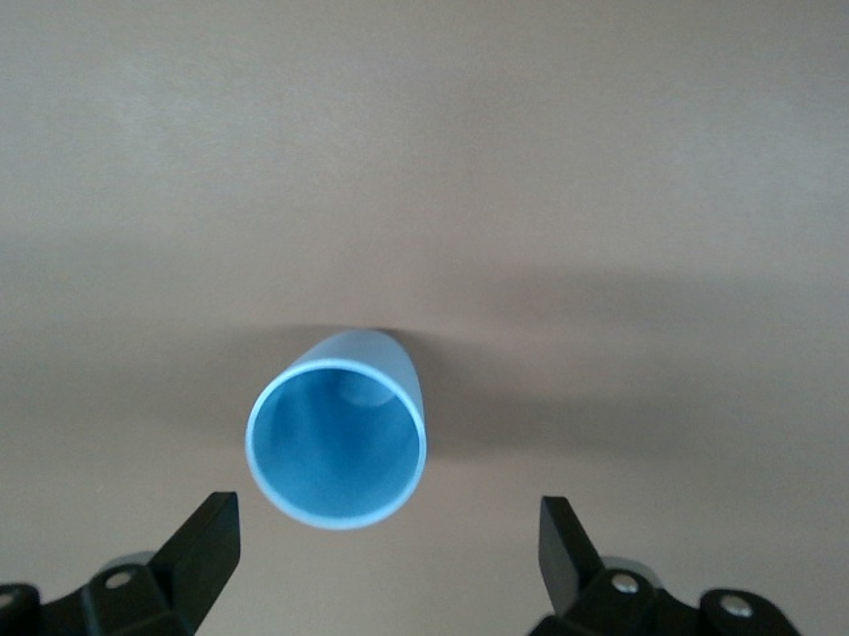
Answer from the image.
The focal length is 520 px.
What's the left-right separation from the fingertips to the cup? [cm] Just the number. Count right as positive.
=> -4.1
How far does the arm still need to advance before the fingertips are even with the cup? [cm] Just the number.
=> 12.9
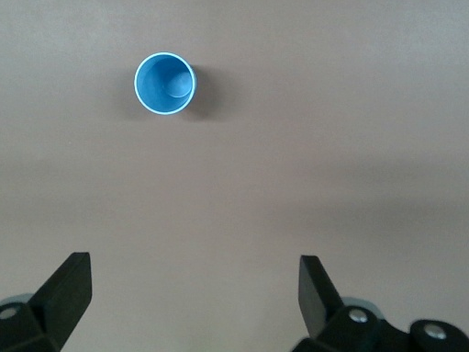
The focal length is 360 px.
What's the left-right separation from the fingertips to the cup? [cm] Just the number. Positive means right.
=> -7.3
How far does the arm still need to advance before the fingertips are even with the cup? [cm] Just the number.
=> 40.8
